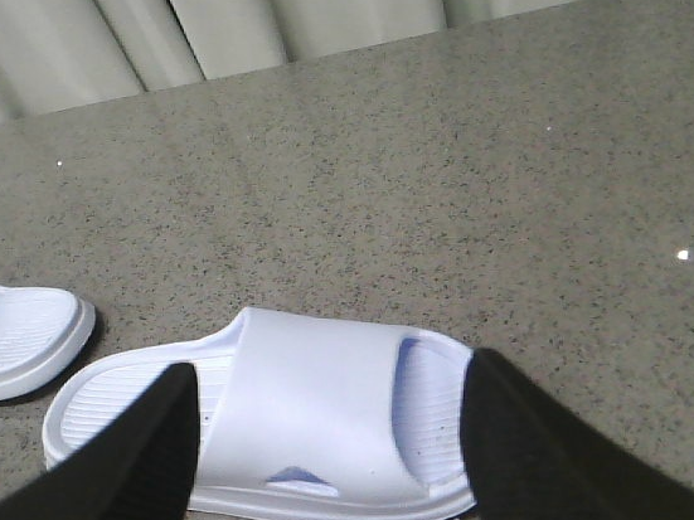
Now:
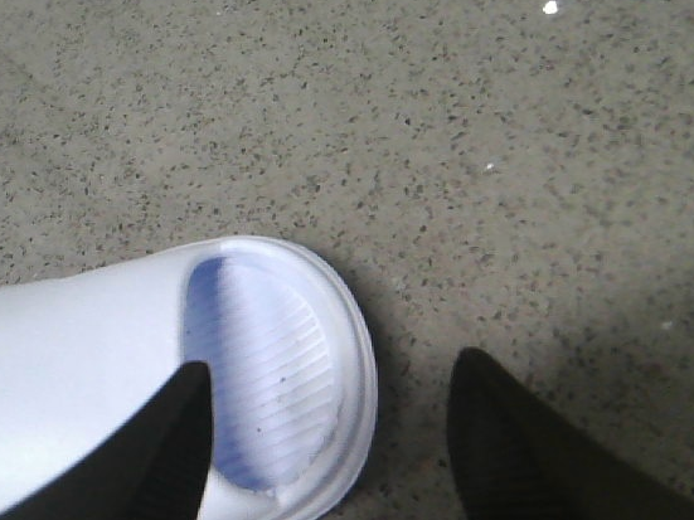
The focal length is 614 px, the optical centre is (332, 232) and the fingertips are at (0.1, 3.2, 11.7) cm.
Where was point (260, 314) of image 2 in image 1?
[435, 383]
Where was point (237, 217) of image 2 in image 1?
[422, 321]
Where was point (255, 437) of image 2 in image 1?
[416, 457]
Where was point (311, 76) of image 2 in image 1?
[497, 246]
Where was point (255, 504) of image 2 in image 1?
[416, 488]
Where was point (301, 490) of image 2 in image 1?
[445, 492]
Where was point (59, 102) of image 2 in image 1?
[308, 209]
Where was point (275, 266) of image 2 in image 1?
[454, 355]
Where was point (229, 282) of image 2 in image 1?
[417, 358]
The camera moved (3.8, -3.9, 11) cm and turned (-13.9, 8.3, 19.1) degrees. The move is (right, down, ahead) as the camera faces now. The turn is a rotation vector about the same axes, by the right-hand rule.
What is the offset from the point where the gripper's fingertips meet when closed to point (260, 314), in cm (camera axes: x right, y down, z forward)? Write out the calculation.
In image 1: (435, 383)
Lens distortion: small
Corrected for the turn = (435, 383) rotated by (13.9, -8.3, -19.1) degrees = (363, 207)
Parallax in y = 207 − 314 = -107 px
Pixels from centre = 207 − 232 = -25 px
Depth = (focal length × move down − pixels from centre × move ahead) / parallax = (614 × (-3.9) − (-25) × 11) / (-107) = (-2394.6 − (-275)) / (-107) = -2119.6 / (-107) = 19.8 cm
Right of the camera = (x − centre x) × depth / focal length = (260 − 332) × 19.8 / 614 = -2.3 cm
Down from the camera = (y − centre y) × depth / focal length = (314 − 232) × 19.8 / 614 = 2.6 cm
Offset = (right, down, depth) − fingertips = (-2.3, 2.6, 19.8) − (0.1, 3.2, 11.7) = (-2.4, -0.6, 8.1) cm
Would the fingertips close on that exact spot? no
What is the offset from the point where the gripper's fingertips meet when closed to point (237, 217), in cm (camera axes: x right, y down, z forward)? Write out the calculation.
In image 1: (422, 321)
Lens distortion: small
Corrected for the turn = (422, 321) rotated by (13.9, -8.3, -19.1) degrees = (333, 154)
Parallax in x = 333 − 237 = 96 px
Pixels from centre = 333 − 332 = 1 px
Depth = (focal length × move right − pixels from centre × move ahead) / parallax = (614 × 3.8 − 1 × 11) / 96 = (2333.2 − 11) / 96 = 2322.2 / 96 = 24.2 cm
Right of the camera = (x − centre x) × depth / focal length = (237 − 332) × 24.2 / 614 = -3.7 cm
Down from the camera = (y − centre y) × depth / focal length = (217 − 232) × 24.2 / 614 = -0.6 cm
Offset = (right, down, depth) − fingertips = (-3.7, -0.6, 24.2) − (0.1, 3.2, 11.7) = (-3.8, -3.8, 12.5) cm
Would the fingertips close on that exact spot? no
